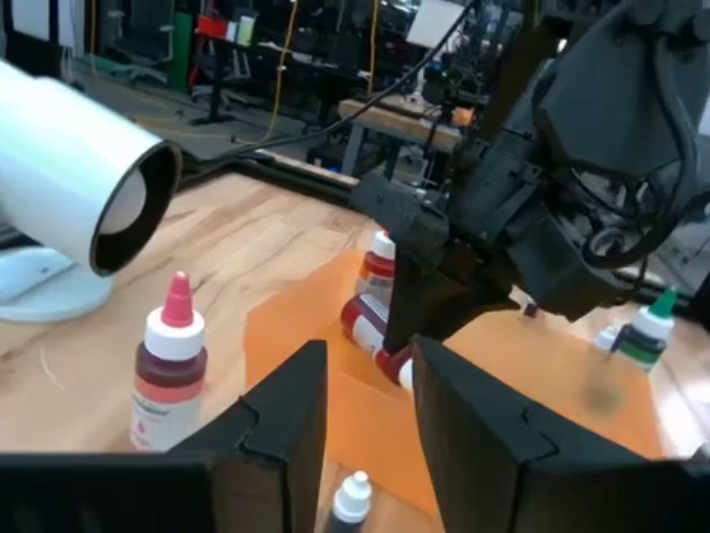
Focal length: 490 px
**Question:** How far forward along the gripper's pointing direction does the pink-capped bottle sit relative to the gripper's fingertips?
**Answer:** 108 millimetres

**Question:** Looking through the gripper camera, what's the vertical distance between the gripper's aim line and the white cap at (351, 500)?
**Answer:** 129 millimetres down

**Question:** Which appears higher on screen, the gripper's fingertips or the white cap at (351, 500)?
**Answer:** the gripper's fingertips

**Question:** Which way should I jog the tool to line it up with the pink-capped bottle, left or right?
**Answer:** left

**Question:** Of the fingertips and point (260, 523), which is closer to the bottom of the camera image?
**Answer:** point (260, 523)

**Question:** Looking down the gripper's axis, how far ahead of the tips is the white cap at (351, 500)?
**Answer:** 92 millimetres

